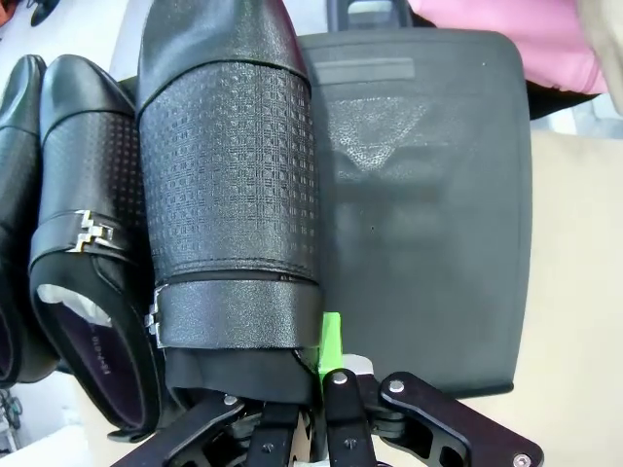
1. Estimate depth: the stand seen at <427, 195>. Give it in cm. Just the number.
20.6
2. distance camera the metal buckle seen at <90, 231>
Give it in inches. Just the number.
6.3
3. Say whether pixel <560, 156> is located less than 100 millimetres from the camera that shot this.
no
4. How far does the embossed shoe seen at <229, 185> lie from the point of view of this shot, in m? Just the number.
0.108
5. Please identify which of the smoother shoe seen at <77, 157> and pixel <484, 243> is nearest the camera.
smoother shoe seen at <77, 157>
